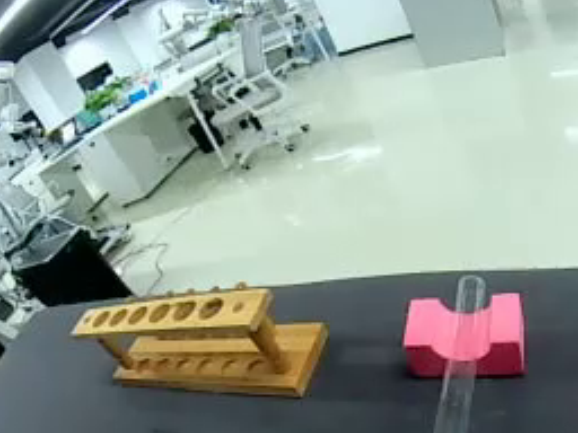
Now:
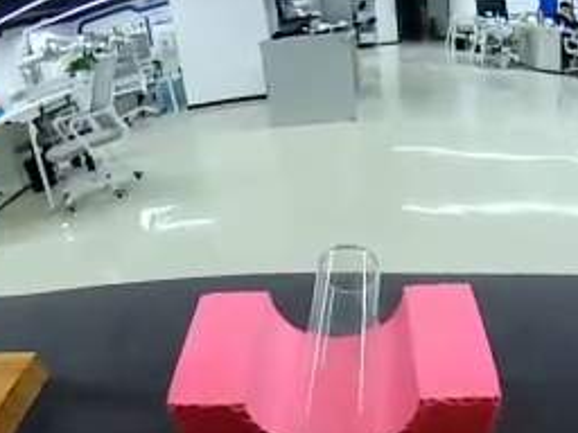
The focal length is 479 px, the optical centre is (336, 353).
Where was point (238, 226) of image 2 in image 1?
[410, 169]
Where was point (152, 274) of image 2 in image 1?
[336, 219]
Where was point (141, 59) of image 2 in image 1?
[280, 15]
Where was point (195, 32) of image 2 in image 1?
out of view
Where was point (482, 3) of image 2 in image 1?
out of view
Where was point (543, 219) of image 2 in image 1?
out of view
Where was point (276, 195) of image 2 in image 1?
[441, 135]
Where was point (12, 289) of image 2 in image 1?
[203, 245]
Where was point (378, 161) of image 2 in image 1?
[532, 93]
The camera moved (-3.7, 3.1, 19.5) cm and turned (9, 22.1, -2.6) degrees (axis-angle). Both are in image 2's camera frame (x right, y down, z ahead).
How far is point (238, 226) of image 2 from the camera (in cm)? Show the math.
In image 1: (410, 169)
Lens distortion: too large to triangulate
Depth by eye ~ 212.5 cm
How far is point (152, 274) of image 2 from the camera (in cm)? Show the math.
In image 1: (336, 219)
Lens distortion: too large to triangulate
Depth by eye ~ 186.8 cm
